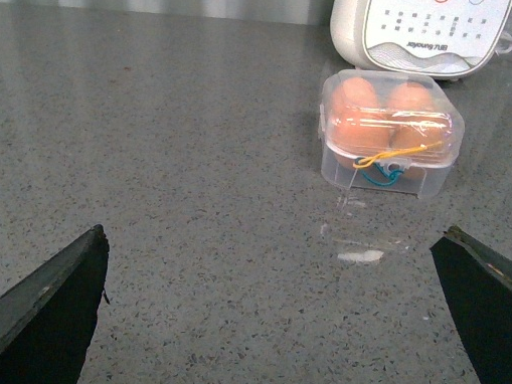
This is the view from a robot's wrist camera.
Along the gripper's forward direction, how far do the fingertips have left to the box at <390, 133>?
18.8 cm.
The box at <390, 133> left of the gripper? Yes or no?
No.
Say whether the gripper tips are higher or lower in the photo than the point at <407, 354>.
Higher.
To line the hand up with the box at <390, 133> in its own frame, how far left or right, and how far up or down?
Right 10.7 cm, down 6.4 cm.
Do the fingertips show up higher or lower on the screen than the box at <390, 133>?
Lower.
